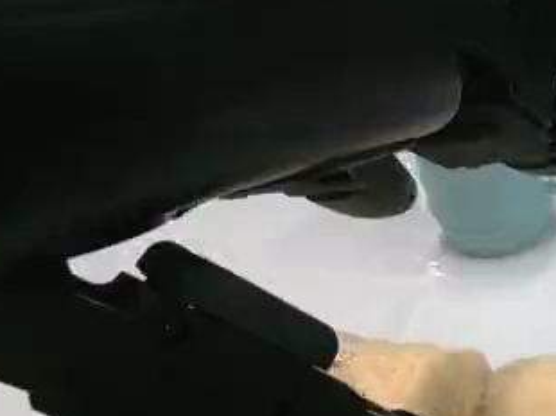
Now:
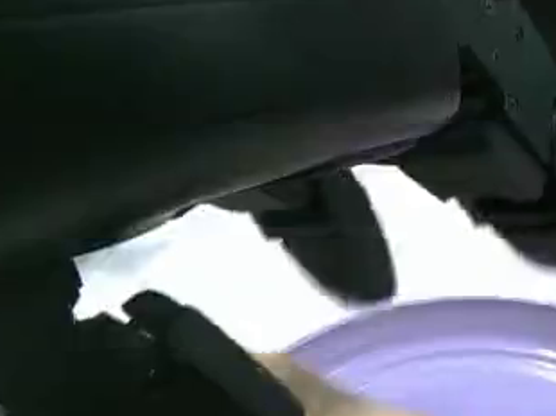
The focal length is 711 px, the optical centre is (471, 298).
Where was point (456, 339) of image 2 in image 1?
out of view
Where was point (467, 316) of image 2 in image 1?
out of view
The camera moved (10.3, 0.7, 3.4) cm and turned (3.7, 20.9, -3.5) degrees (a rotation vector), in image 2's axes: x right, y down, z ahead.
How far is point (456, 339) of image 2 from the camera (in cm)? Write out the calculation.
In image 1: out of view, so can't triangulate
Depth by eye ≈ 30.1 cm
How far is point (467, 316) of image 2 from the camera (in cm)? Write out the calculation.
In image 1: out of view, so can't triangulate
Depth by eye ≈ 30.2 cm
